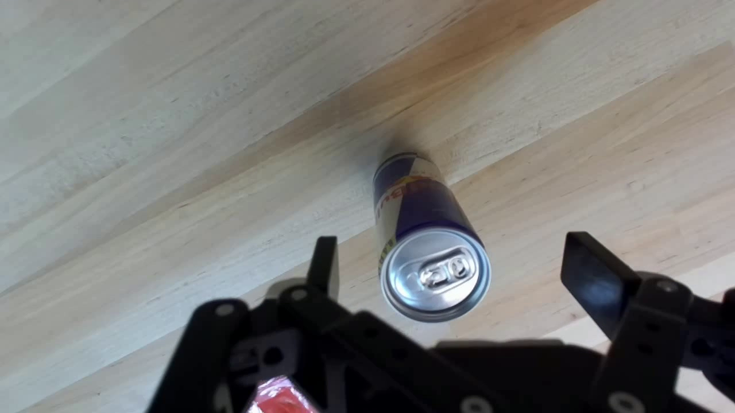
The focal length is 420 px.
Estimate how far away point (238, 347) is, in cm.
10.3
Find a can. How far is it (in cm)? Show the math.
Pixel: (434, 271)
Edge pixels: (378, 240), (476, 233)
Size in the image = √((476 - 378)² + (240 - 233)²) = 98 px
Actual size ≈ 4.4 cm
Depth = focal length × actual size / size in the image = 420 × 4.4 / 98 = 18.9 cm
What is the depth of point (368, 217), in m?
0.321
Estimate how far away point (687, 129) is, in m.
0.300
